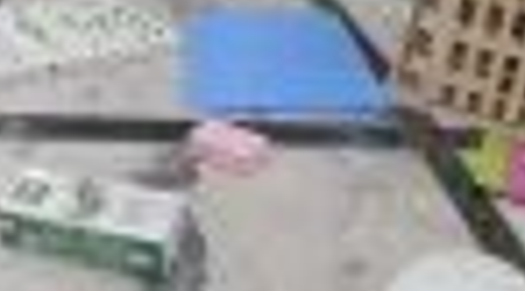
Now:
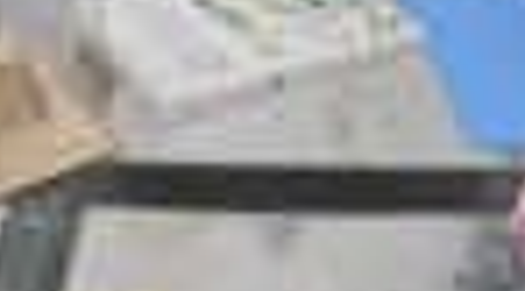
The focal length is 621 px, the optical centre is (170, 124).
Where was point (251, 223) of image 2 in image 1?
[8, 143]
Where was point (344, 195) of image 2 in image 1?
[75, 130]
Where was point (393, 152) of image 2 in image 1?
[123, 110]
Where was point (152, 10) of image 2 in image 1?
out of view
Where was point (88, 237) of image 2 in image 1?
out of view
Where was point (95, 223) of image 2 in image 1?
out of view
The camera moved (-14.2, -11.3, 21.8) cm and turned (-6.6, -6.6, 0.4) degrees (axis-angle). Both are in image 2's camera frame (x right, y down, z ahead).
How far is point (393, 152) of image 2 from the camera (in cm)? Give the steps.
Match in image 1: (123, 110)
Lens distortion: too large to triangulate
Depth ≈ 44.5 cm
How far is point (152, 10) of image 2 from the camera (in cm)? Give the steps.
Match in image 1: out of view, so can't triangulate
Depth ≈ 59.0 cm
